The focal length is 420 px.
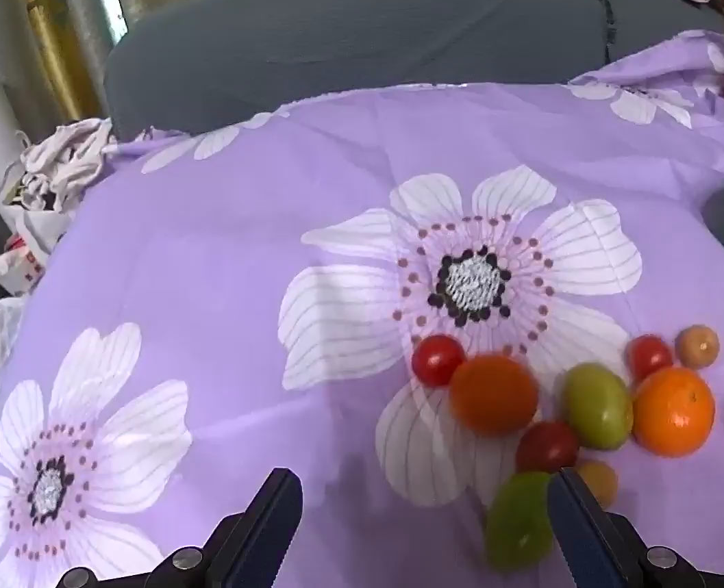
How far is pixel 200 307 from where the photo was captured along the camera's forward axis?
0.277 meters

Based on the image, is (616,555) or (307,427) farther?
(307,427)

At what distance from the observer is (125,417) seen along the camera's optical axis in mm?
229

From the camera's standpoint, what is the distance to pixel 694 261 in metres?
0.217

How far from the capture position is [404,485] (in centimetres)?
16.6

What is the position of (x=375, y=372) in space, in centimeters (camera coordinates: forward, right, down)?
(20.9, 0.6, 3.9)

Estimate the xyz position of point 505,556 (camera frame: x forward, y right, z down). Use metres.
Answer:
(0.134, 0.054, 0.102)

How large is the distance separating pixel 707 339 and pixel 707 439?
58mm

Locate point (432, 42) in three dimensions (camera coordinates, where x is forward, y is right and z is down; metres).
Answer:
(0.506, 0.081, -0.353)

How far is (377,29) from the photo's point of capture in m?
0.498

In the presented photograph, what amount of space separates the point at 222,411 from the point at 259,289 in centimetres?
8.3

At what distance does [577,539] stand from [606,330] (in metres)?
0.173

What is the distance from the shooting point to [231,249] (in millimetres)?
311

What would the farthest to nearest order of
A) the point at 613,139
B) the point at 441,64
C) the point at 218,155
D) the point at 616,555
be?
1. the point at 441,64
2. the point at 218,155
3. the point at 613,139
4. the point at 616,555

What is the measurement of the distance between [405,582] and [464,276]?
16.8cm

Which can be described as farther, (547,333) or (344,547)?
(547,333)

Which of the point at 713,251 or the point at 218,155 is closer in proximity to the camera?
the point at 713,251

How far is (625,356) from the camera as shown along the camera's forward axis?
203 millimetres

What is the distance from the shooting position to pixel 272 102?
545 mm

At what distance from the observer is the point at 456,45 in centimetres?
50.7

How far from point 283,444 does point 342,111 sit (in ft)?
1.314

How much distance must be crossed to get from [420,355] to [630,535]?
0.485ft

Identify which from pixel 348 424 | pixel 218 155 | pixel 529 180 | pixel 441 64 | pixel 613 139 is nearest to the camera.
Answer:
pixel 348 424
